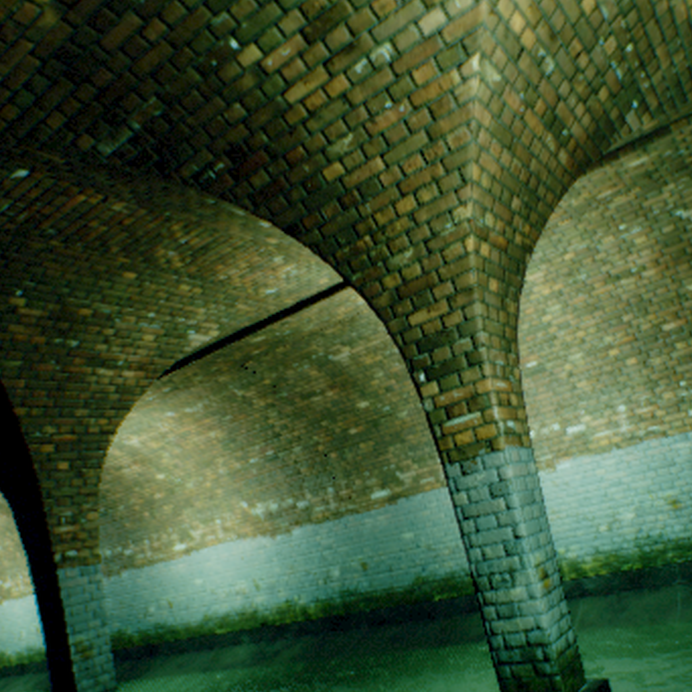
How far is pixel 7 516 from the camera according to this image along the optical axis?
51.6 ft

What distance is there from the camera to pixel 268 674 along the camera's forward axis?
981 centimetres

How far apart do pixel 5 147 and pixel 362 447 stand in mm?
6994

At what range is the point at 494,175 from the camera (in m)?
4.04

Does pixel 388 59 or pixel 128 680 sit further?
pixel 128 680

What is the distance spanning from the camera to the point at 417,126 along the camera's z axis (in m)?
3.84

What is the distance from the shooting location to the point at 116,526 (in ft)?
46.3

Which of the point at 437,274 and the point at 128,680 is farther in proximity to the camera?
the point at 128,680

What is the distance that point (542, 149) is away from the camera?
438cm

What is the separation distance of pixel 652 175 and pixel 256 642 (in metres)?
9.81

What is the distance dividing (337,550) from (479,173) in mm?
8196

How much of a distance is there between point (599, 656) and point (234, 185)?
6.06 metres

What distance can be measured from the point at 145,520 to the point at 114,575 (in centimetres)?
175

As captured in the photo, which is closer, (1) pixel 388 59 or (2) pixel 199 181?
(1) pixel 388 59

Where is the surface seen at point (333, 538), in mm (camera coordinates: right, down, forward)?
(-182, 3308, 10769)

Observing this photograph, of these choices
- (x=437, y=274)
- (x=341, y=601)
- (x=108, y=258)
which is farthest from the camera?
(x=341, y=601)

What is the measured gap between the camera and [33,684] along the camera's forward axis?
14.8m

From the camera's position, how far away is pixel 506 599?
377 cm

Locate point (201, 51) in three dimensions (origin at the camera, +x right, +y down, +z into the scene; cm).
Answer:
(-74, -154, 386)

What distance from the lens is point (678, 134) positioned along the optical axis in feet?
18.8

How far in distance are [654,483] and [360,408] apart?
177 inches

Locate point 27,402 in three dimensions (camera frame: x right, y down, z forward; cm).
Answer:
(-303, 60, 663)

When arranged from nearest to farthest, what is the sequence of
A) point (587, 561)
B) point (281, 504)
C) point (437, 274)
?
1. point (437, 274)
2. point (587, 561)
3. point (281, 504)
